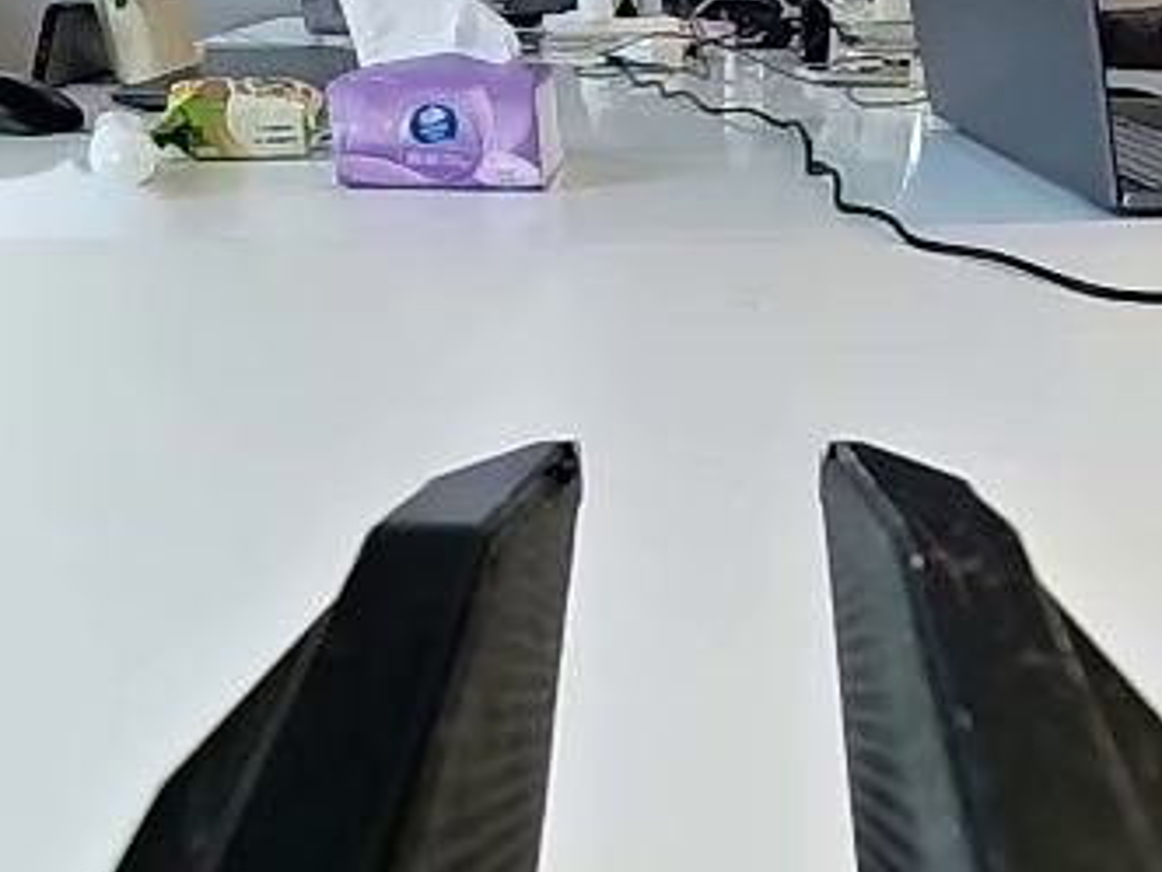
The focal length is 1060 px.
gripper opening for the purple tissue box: 2.8in
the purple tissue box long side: 5.0in
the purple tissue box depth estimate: 23.9in
